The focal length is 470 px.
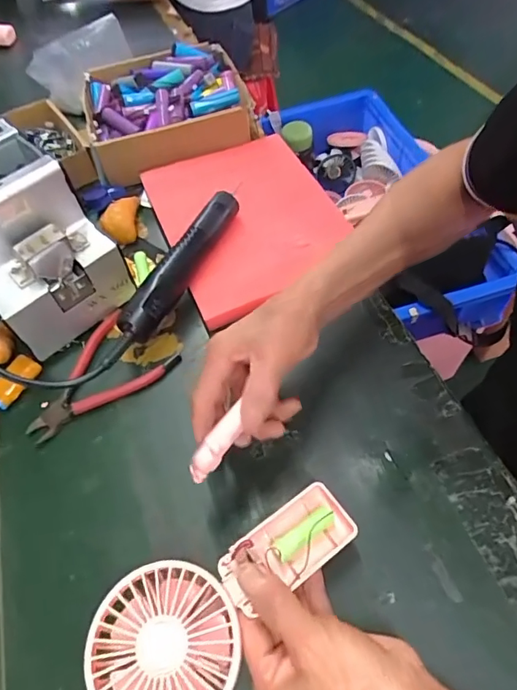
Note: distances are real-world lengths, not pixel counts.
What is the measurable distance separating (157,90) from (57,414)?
0.441m

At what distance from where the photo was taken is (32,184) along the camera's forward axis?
0.415 meters

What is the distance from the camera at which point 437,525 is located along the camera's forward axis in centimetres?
36.5

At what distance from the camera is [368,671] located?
0.252 m

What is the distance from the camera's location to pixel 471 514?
0.368 m

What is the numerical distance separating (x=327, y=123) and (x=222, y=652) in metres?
0.958

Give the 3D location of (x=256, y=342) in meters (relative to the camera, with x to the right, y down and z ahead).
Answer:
(-0.001, -0.002, 0.345)

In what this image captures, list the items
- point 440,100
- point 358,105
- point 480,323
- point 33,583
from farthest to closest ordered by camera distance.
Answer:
1. point 440,100
2. point 358,105
3. point 480,323
4. point 33,583

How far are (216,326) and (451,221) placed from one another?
0.795ft

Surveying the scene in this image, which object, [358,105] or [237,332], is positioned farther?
[358,105]

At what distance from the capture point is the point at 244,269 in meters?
0.497

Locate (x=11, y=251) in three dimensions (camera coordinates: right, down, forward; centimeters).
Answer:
(-23.3, -8.8, 43.8)

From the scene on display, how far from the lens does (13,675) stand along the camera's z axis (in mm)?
331

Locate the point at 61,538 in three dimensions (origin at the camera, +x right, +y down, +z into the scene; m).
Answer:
(-0.159, 0.155, 0.384)

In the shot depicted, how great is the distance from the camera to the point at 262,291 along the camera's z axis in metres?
0.482

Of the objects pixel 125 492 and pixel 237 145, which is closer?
pixel 125 492

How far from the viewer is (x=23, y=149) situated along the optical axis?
46.2 cm

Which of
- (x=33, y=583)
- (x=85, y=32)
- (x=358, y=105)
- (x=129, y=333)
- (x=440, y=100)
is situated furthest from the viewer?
(x=440, y=100)

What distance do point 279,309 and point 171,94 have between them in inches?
16.35

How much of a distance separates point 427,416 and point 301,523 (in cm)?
15.0

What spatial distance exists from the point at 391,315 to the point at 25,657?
40.8cm

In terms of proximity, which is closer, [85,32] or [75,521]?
[75,521]

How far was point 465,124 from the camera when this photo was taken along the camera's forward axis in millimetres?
1957
